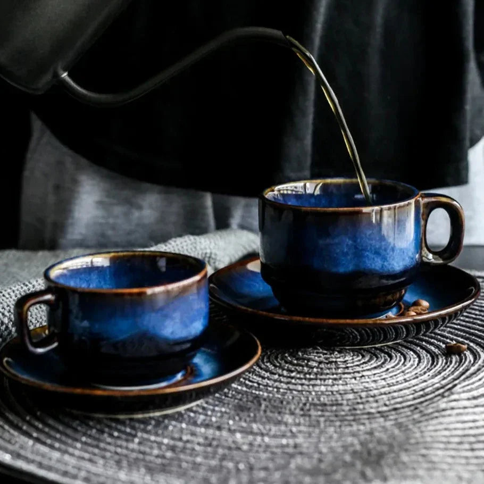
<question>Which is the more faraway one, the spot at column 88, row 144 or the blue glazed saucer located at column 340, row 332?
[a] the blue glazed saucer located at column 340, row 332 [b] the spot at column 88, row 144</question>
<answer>[b]</answer>
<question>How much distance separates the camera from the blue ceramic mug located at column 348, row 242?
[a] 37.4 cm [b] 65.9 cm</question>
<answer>[b]</answer>
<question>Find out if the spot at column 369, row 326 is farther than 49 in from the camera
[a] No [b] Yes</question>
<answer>[a]</answer>
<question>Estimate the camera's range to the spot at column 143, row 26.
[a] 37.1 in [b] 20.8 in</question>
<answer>[a]</answer>
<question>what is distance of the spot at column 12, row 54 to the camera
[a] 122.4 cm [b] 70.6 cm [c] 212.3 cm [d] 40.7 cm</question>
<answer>[b]</answer>
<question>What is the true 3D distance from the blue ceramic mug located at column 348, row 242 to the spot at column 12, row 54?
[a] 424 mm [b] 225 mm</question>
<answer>[b]</answer>
